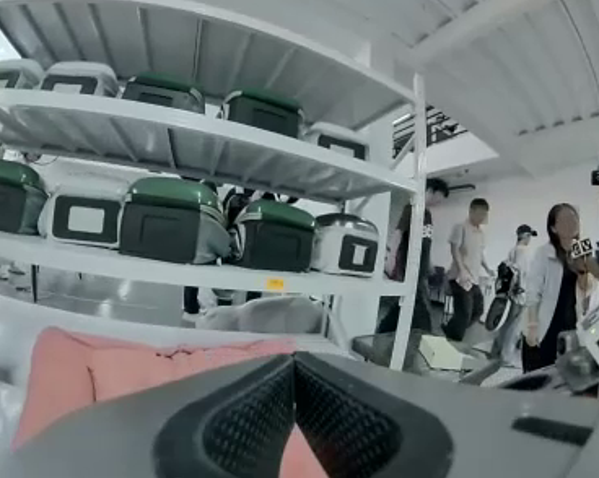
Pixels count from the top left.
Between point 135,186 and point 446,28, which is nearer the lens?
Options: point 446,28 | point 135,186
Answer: point 135,186
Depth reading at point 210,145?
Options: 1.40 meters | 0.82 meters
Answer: 0.82 meters
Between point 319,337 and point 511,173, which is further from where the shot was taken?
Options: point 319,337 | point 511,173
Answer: point 511,173
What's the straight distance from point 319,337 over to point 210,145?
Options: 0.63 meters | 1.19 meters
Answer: 1.19 meters
